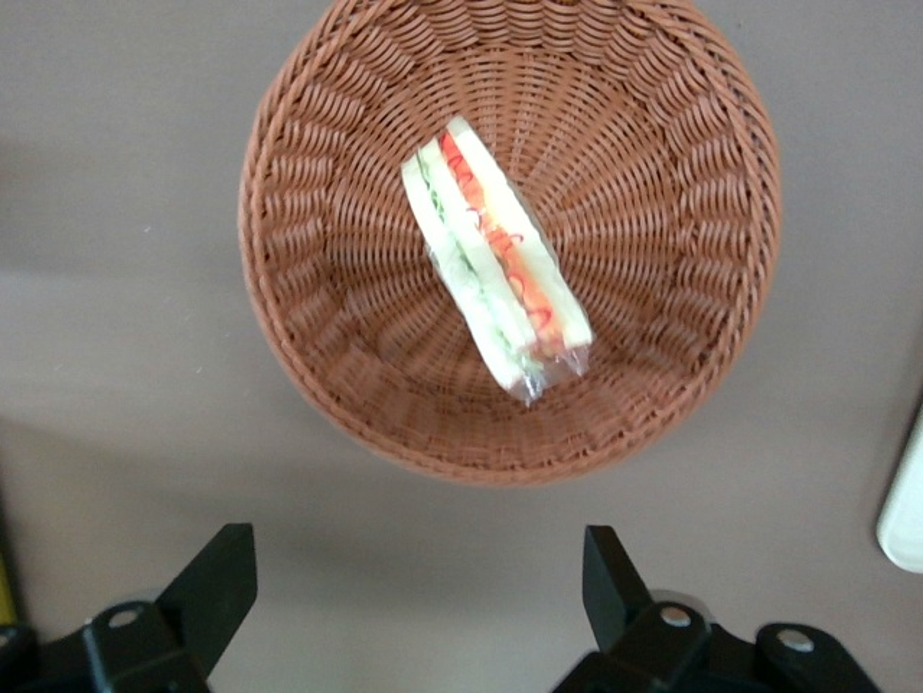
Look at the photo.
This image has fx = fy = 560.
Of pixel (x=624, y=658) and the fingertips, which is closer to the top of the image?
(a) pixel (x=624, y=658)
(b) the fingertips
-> (b) the fingertips
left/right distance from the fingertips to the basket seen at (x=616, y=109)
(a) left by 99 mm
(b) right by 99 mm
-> (b) right by 99 mm
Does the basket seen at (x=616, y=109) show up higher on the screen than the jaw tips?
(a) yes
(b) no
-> (a) yes
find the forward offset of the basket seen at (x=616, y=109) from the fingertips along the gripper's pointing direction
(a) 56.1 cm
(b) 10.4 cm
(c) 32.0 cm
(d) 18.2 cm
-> (d) 18.2 cm
